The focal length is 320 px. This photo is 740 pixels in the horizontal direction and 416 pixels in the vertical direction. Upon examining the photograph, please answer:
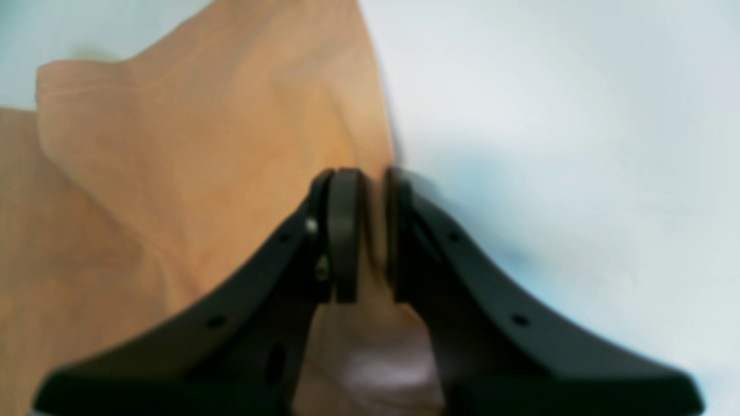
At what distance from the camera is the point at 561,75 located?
106 millimetres

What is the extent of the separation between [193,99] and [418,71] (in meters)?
0.100

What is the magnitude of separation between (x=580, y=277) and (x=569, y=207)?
0.076 feet

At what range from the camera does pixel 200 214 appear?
0.139 metres

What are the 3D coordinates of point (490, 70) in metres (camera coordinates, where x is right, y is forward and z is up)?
(0.043, 0.113, 0.049)

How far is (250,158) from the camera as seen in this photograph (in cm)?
13.5

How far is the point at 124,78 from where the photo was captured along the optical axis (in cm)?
15.0

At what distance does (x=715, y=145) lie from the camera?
3.62 inches

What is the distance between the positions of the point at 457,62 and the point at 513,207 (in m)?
0.057

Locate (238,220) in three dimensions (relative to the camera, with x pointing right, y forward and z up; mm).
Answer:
(-57, 136, -5)

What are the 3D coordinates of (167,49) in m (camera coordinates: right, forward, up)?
(-0.099, 0.153, 0.078)

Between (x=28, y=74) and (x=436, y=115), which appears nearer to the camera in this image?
(x=436, y=115)

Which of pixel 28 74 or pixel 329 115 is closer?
pixel 329 115

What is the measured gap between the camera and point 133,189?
144 millimetres

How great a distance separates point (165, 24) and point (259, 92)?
79 mm

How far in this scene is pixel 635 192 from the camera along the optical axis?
100mm

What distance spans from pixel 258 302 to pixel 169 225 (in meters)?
0.106

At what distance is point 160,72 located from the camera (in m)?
0.149

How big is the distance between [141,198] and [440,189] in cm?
13.3

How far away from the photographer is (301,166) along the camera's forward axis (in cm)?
12.9

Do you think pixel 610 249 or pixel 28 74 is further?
pixel 28 74
